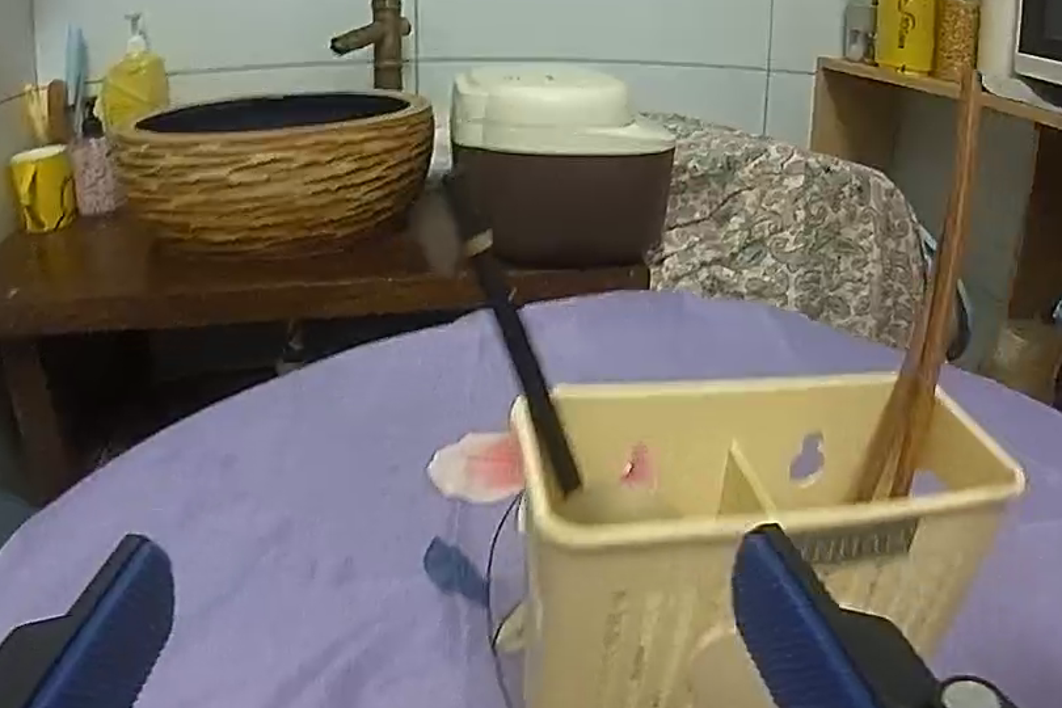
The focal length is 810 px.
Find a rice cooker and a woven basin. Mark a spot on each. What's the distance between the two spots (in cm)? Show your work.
Rice cooker: pixel (564, 173), depth: about 75.5 cm
Woven basin: pixel (273, 163), depth: about 77.1 cm
Offset across the image: about 28.4 cm
Depth offset = 77.1 - 75.5 = 1.6 cm
Straight-line distance = sqrt(offset across the image^2 + depth offset^2) = sqrt(28.4^2 + 1.6^2) = 28.4 cm
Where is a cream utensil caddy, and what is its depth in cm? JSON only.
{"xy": [660, 699], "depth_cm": 20.6}
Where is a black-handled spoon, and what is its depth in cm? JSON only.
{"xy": [525, 358], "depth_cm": 23.2}
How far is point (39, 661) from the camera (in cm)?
7.5
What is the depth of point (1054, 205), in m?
0.937
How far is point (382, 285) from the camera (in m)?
0.793
